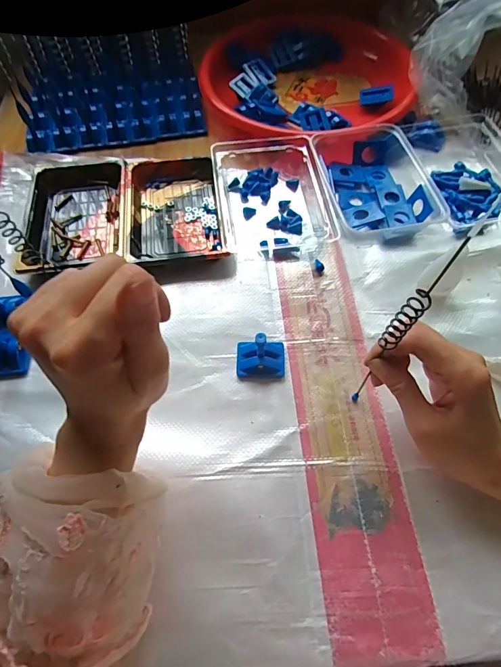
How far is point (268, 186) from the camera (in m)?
0.42
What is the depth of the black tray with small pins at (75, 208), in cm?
44.1
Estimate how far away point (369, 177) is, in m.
0.42
